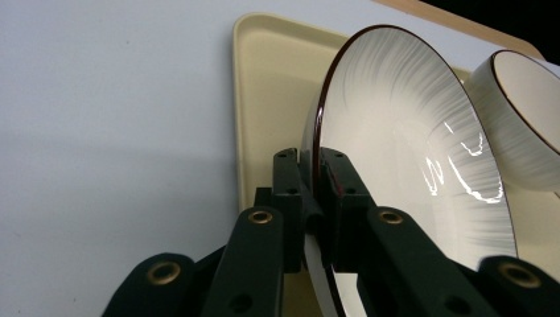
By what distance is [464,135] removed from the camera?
21.2 cm

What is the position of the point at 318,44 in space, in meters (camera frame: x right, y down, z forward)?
(0.041, -0.121, 0.302)

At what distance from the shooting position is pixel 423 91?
20.5cm

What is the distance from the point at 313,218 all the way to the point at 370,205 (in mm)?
17

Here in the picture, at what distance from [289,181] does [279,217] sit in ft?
0.059

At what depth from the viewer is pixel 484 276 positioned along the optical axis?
59mm

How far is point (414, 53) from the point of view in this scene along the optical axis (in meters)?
0.190

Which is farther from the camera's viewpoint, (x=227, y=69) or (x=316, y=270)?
(x=227, y=69)

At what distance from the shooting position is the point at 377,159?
0.193m

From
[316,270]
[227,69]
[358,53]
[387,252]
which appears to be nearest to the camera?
[387,252]

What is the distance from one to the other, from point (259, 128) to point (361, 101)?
0.260 ft

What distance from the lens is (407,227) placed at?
6.8cm

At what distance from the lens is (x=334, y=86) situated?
16.9cm

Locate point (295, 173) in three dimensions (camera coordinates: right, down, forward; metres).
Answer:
(0.005, 0.005, 0.093)

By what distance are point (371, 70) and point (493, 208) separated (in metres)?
0.129

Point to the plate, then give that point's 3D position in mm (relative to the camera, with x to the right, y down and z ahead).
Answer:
[411, 151], at (96, -6, 209)

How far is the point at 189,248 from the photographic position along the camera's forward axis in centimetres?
16.6

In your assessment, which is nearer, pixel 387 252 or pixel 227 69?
pixel 387 252
